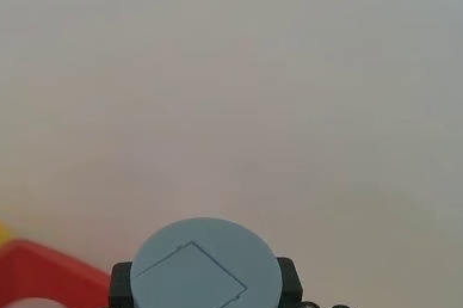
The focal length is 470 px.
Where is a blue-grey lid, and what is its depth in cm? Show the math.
Pixel: (201, 290)
Edge pixels: (133, 294), (279, 294)
Size in pixels = 279 − 133 = 146 px
Physical size ≈ 4.7 cm
Distance from the camera = focal length × physical size ÷ size in pixels = 470 × 4.7 ÷ 146 = 15.1 cm
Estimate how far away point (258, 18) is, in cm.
33.8
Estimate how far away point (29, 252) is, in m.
0.38
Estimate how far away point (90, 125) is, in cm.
44.0
